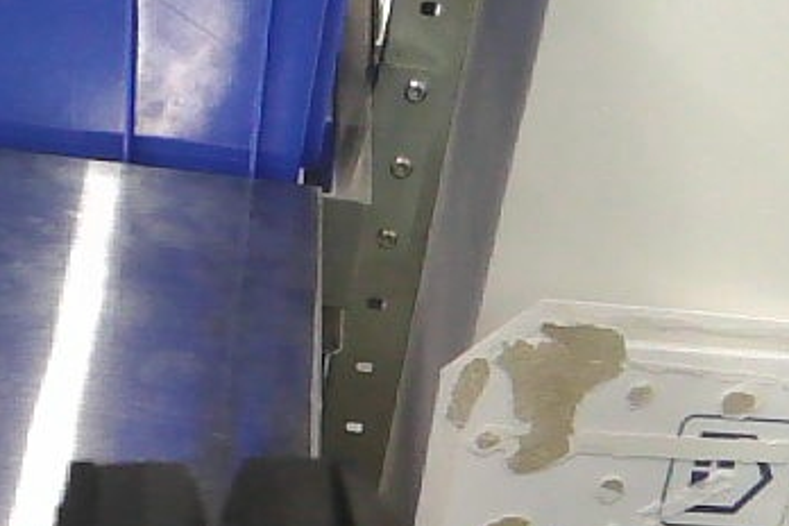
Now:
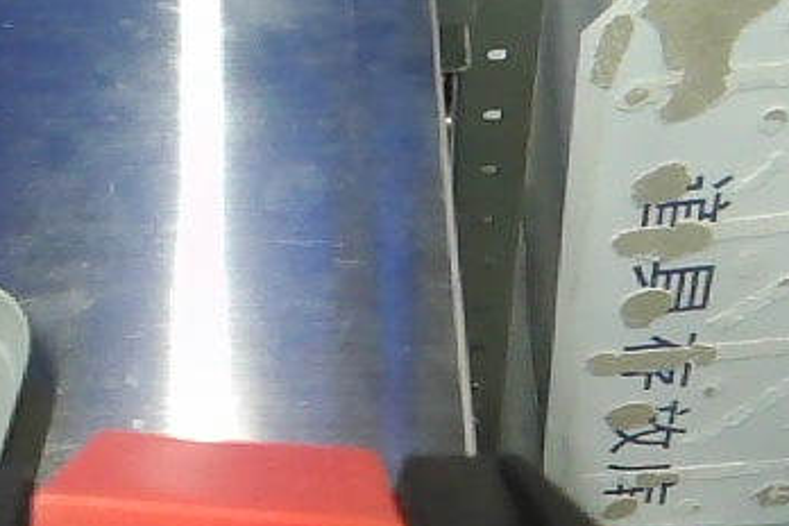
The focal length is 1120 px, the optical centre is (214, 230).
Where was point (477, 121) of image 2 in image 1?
[339, 430]
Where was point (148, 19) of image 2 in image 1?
[55, 220]
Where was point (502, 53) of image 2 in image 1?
[369, 367]
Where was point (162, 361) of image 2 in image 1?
[8, 489]
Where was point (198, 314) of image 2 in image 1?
[54, 454]
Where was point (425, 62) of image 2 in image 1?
[307, 294]
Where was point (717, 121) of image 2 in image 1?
[559, 481]
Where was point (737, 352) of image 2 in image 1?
out of view
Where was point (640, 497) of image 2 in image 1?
out of view
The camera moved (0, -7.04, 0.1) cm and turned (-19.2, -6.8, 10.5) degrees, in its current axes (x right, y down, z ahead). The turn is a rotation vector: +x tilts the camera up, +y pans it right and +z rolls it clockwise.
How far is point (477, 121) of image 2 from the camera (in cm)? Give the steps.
Same point in image 1: (339, 430)
Lens distortion: small
Without the rotation = (339, 430) rotated by (19.2, 6.8, -10.5) degrees = (477, 14)
Disparity in y = 14 - 121 = -107 px
Pixels from centre = 14 - 230 = -216 px
Depth = (focal length * move down - pixels from centre * move ahead) / disparity = (1120 * (-7.04) - (-216) * 0.1) / (-107) = (-7884.8 - (-21.6)) / (-107) = -7863.2 / (-107) = 73.5 cm
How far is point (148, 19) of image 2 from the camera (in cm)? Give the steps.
Same point in image 1: (55, 220)
Lens distortion: small
Without the rotation = (55, 220) rotated by (19.2, 6.8, -10.5) degrees = (149, -148)
Disparity in y = -148 - 19 = -167 px
Pixels from centre = -148 - 230 = -378 px
Depth = (focal length * move down - pixels from centre * move ahead) / disparity = (1120 * (-7.04) - (-378) * 0.1) / (-167) = (-7884.8 - (-37.8)) / (-167) = -7847 / (-167) = 47.0 cm
